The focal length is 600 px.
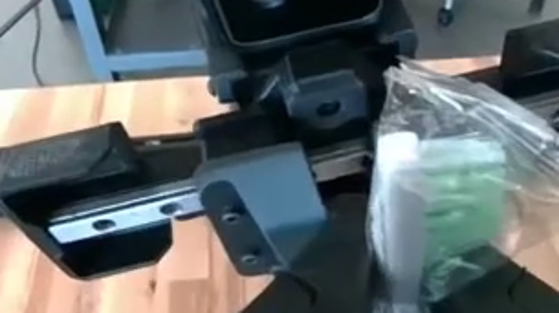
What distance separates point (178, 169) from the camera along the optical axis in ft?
0.588

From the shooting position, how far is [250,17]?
154 millimetres

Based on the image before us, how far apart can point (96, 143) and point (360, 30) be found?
0.261 feet

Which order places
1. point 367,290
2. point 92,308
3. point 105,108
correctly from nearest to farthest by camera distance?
point 367,290 < point 92,308 < point 105,108

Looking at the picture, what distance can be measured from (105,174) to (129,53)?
1729mm

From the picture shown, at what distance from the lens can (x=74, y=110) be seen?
0.684 metres

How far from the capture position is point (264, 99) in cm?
16.9

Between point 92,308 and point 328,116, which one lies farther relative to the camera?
point 92,308

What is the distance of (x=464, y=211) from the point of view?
0.075m

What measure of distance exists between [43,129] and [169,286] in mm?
248

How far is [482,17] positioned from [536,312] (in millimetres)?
2327

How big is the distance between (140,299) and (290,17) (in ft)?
1.375

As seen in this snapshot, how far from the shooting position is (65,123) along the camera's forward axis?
669 millimetres

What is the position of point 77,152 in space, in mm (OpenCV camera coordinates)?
(-54, -1, 167)

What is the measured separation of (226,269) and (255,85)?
0.395 metres

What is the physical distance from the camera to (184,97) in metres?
0.691

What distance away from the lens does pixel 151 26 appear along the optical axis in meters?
1.922

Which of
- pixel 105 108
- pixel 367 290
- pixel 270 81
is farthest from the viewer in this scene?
pixel 105 108

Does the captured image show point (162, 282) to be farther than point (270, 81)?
Yes

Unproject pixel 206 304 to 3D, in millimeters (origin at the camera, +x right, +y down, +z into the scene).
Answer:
(-61, 125, 519)

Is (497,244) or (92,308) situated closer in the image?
(497,244)

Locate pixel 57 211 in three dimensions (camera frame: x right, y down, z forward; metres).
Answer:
(-0.062, 0.015, 0.175)

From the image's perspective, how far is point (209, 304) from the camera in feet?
1.701
